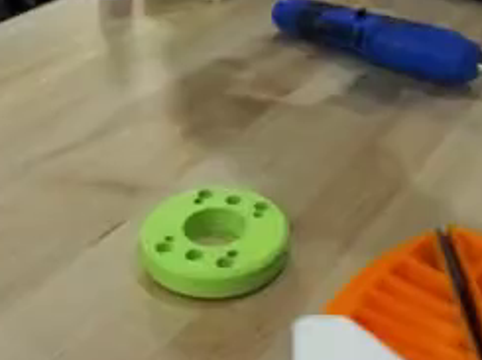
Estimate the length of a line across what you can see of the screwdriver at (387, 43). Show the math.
Physical size ≈ 4.0 cm
Edge pixels: (382, 65), (394, 19)
Apparent size = √((394 - 382)² + (65 - 19)²) = 48 px
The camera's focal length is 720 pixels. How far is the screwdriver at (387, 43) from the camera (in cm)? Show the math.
Distance from the camera = focal length · physical size / apparent size = 720 · 4.0 / 48 = 60.0 cm
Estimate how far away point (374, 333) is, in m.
0.156
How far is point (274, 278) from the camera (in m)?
0.421
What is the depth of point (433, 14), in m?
0.761
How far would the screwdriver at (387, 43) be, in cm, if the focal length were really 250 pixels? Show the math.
Distance from the camera = focal length · physical size / apparent size = 250 · 4.0 / 48 = 20.8 cm
